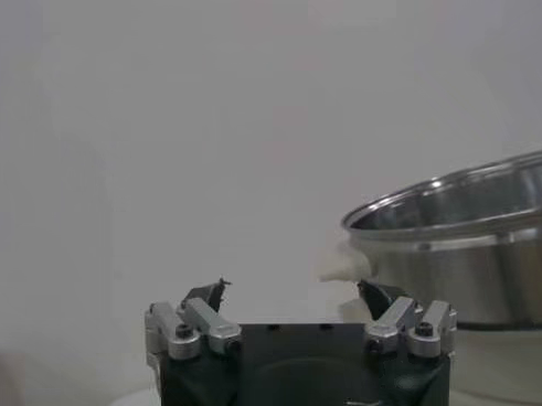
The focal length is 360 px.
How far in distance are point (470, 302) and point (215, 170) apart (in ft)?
1.528

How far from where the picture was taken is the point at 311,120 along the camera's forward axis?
62.3cm

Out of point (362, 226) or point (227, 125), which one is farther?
point (227, 125)

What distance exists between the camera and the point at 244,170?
62.4 cm

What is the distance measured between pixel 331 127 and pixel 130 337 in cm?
50.9

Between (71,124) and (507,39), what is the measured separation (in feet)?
2.497

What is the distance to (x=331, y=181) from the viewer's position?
2.084 feet

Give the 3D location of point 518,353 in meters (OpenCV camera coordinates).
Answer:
(0.151, 0.092, 0.217)

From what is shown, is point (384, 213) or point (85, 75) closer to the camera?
point (384, 213)

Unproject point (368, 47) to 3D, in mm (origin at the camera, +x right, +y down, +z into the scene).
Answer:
(165, -264, 615)

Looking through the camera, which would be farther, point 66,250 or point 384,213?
point 66,250

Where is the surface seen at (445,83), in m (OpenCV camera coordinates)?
(0.305, -0.209, 0.629)

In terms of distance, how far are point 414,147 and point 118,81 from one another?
51.5cm

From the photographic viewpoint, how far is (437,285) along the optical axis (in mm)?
243

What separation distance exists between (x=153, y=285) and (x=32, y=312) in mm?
213

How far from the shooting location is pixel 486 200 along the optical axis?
43.0 centimetres

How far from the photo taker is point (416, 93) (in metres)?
0.628

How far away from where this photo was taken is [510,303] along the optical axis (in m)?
0.217

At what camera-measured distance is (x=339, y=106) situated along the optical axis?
2.043 feet

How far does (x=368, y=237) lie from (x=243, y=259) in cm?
38.3

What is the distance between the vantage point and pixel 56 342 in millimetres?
631
